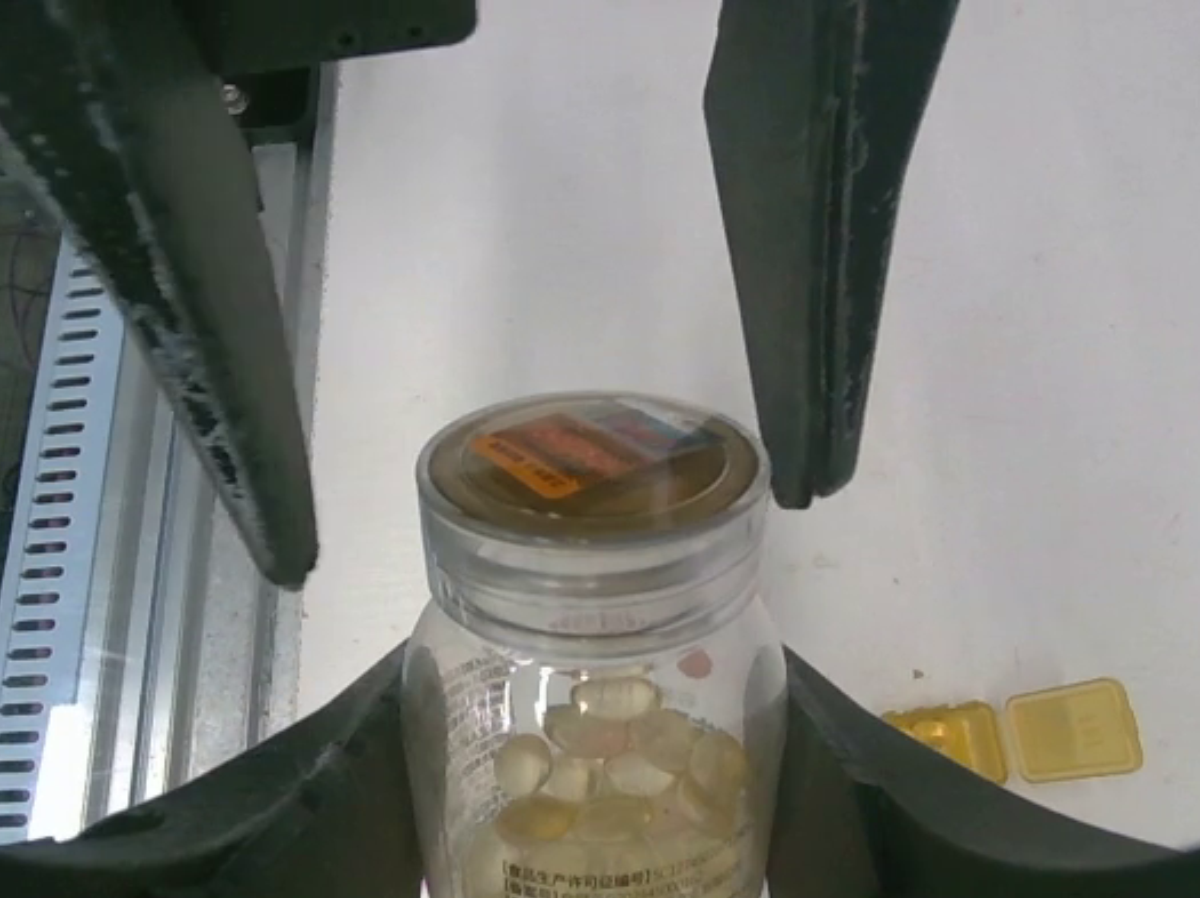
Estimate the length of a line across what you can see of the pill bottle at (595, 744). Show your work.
Real size ~ 4.7 cm
Endpoints: (408, 744), (780, 744)
Apparent size = 780 - 408 = 372 px
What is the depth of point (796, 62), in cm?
9.2
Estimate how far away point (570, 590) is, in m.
0.090
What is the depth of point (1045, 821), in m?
0.076
